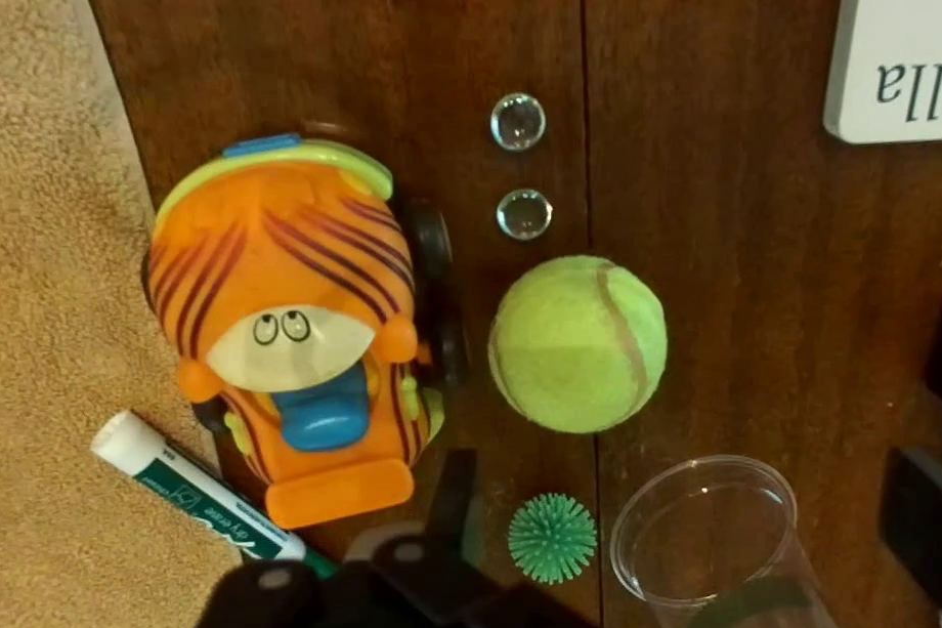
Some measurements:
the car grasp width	3.9 in.
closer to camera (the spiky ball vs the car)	The car.
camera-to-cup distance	11.6 in.
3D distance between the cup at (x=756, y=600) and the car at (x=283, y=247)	8.5 in.
